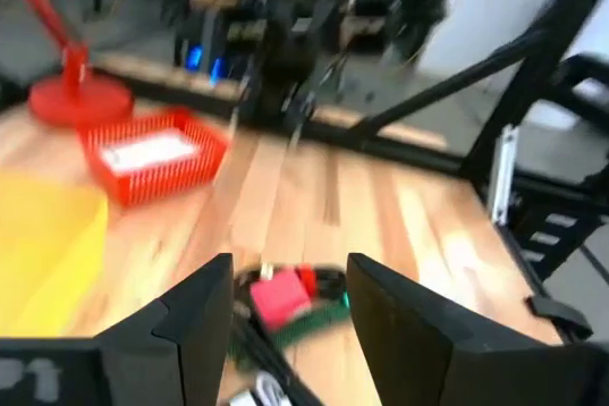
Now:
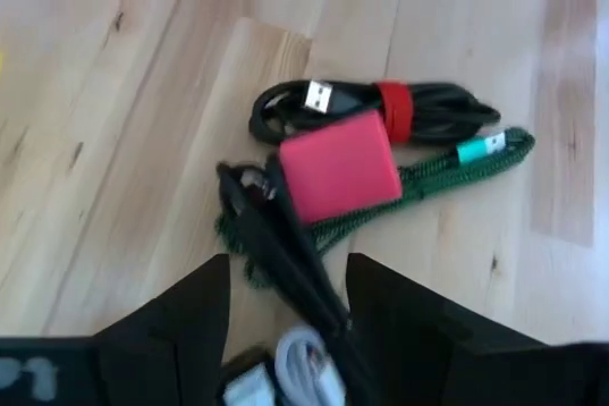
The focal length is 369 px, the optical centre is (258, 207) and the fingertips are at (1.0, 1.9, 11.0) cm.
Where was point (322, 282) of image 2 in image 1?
[278, 352]
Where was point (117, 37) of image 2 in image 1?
[160, 254]
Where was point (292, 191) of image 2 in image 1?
[257, 307]
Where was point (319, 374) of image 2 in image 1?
[281, 399]
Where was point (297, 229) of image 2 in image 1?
[264, 328]
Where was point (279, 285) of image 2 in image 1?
[255, 359]
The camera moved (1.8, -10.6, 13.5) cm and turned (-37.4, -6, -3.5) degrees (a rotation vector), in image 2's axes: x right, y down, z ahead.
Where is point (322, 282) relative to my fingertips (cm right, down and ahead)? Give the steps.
Same point in image 1: (278, 352)
Lens distortion: small
With the camera's turn undone = (278, 352) rotated by (37.4, 6, 3.5) degrees = (316, 104)
Shift in y = 104 − 282 = -178 px
Pixels from centre = 104 − 207 = -103 px
Depth = (focal length × move down − pixels from centre × move ahead) / shift = (369 × (-10.6) − (-103) × 13.5) / (-178) = (-3911.4 − (-1390.5)) / (-178) = -2520.9 / (-178) = 14.2 cm
Right of the camera = (x − centre x) × depth / focal length = (322 − 258) × 14.2 / 369 = 2.5 cm
Down from the camera = (y − centre y) × depth / focal length = (282 − 207) × 14.2 / 369 = 2.9 cm
From the fingertips = (right, down, depth) − fingertips = (2.5, 2.9, 14.2) − (1.0, 1.9, 11.0) = (1.5, 1.0, 3.2) cm
Between the fingers? no
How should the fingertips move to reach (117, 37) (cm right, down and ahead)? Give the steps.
Same point in image 1: (160, 254)
Lens distortion: small
With the camera's turn undone = (160, 254) rotated by (37.4, 6, 3.5) degrees = (196, -11)
Shift in x = 196 − 117 = 79 px
Pixels from centre = 196 − 258 = -62 px
Depth = (focal length × move right − pixels from centre × move ahead) / shift = (369 × 1.8 − (-62) × 13.5) / 79 = (664.2 − (-837)) / 79 = 1501.2 / 79 = 19.0 cm
Right of the camera = (x − centre x) × depth / focal length = (117 − 258) × 19.0 / 369 = -7.3 cm
Down from the camera = (y − centre y) × depth / focal length = (37 − 207) × 19.0 / 369 = -8.8 cm
From the fingertips = (right, down, depth) − fingertips = (-7.3, -8.8, 19.0) − (1.0, 1.9, 11.0) = (-8.3, -10.7, 8.0) cm
Between the fingers? no
